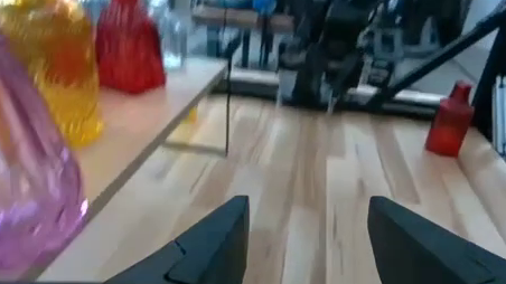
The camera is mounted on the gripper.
Right or left? Which way must the red vase located at 130,66 be moved for it to appear horizontally centred in the photo?
A. left B. right
-> B.
In image coordinates, must the red vase located at 130,66 move up or down to reach the tall pink vase located at 3,201?
A. up B. down
-> B.
left or right: gripper position relative to the tall pink vase located at 3,201 in the image?
A. left B. right
-> B.
Would the gripper fingertips undershoot the red vase located at 130,66 given a forward move of 70 cm?
A. No B. Yes
-> A.
If the gripper travels 2 cm the way it's pointing, do its fingertips pass the point level with the tall pink vase located at 3,201?
A. No B. Yes
-> A.
